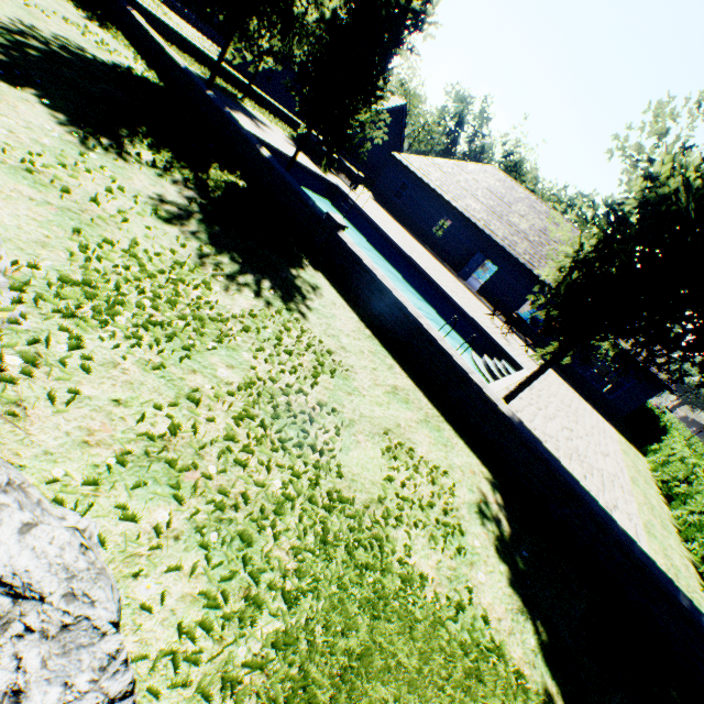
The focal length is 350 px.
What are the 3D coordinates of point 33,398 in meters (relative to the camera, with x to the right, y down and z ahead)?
(-2.21, 0.32, 2.44)

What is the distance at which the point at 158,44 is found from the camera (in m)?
12.4

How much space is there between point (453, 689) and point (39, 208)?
6.00 meters

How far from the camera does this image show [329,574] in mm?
2863

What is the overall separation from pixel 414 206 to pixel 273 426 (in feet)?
93.6

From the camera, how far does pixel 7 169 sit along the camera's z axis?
3.94 meters

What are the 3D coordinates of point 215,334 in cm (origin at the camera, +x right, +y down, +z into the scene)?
(-160, -20, 412)

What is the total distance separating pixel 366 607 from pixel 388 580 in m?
0.40

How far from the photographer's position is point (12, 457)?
84.0 inches

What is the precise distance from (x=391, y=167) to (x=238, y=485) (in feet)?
104

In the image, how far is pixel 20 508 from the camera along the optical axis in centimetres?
165

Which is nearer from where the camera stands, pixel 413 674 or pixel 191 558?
pixel 191 558

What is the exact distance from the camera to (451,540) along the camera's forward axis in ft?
13.3

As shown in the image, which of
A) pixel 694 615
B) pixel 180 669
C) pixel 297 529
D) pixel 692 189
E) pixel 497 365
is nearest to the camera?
pixel 180 669

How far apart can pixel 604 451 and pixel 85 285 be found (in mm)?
16345

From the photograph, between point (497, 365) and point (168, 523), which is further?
point (497, 365)

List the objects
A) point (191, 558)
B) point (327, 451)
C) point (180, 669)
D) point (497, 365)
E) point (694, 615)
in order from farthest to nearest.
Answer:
1. point (497, 365)
2. point (694, 615)
3. point (327, 451)
4. point (191, 558)
5. point (180, 669)

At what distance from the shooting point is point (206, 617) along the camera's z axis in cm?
209

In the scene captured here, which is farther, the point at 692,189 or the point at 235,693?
the point at 692,189

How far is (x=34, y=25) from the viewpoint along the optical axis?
7.93 m

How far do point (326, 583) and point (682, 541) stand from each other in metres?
13.9

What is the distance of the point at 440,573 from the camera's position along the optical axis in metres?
3.63

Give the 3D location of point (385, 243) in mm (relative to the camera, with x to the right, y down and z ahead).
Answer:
(1811, -5848, 19000)
